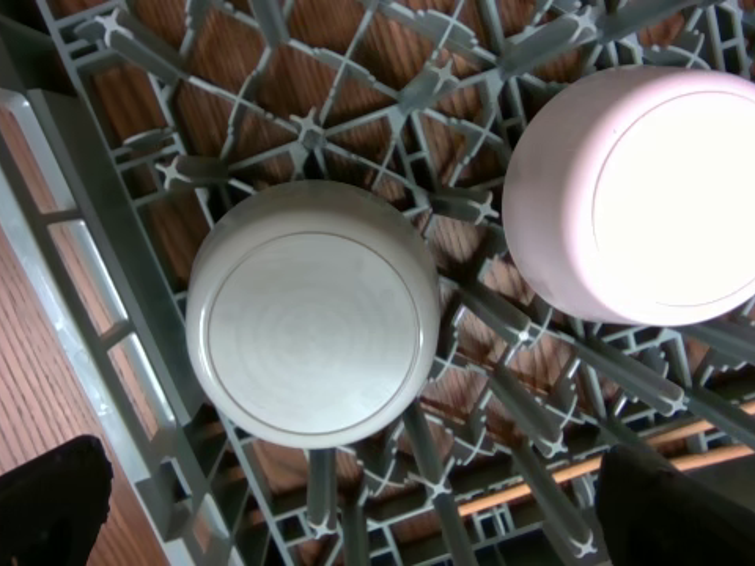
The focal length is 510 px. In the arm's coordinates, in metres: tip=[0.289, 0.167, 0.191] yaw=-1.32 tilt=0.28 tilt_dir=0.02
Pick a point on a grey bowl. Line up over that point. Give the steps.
Grey bowl: pixel (310, 313)
Spot straight below the gripper: (335, 324)
Error right in the picture ≈ -0.009 m
Error up in the picture ≈ 0.004 m
Picture right, in the arm's axes = (cos(yaw), sin(yaw)) = (cos(-1.32), sin(-1.32)) = (0.248, -0.969)
Picture up, in the arm's axes = (-sin(yaw), cos(yaw)) = (0.969, 0.248)
Move = error right * picture right + error up * picture up = -0.009 * (0.248, -0.969) + 0.004 * (0.969, 0.248) = (0.002, 0.010) m
New position = tip + move = (0.289, 0.167) + (0.002, 0.010) = (0.291, 0.177) m
Length of the move = sqrt(0.002^2 + 0.010^2) = 0.010 m
Lined up before moving (within 0.02 m)? 0.010 < 0.02, so yes
